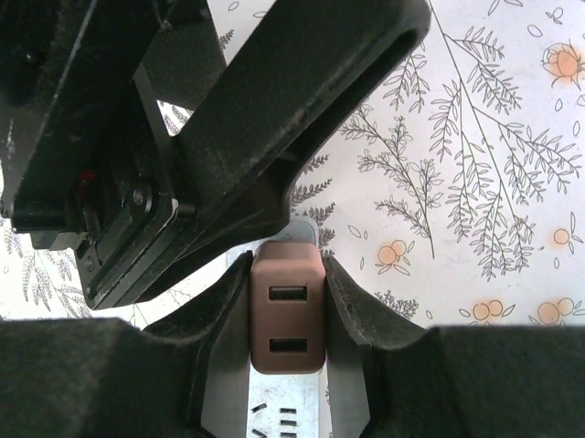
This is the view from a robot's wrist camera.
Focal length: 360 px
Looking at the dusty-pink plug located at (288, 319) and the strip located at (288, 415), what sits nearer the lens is the dusty-pink plug.
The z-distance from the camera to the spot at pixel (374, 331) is 3 in.
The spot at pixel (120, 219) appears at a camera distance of 3 in.
